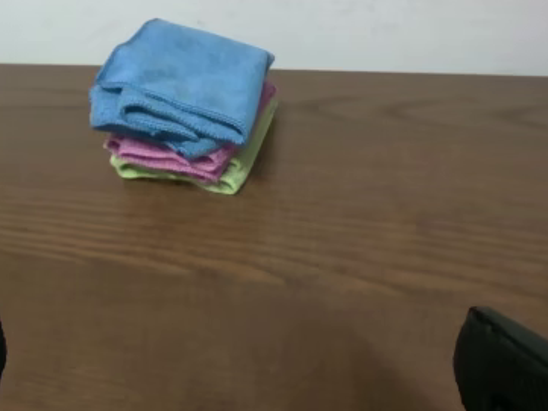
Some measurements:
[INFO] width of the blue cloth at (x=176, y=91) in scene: 12.8 cm.
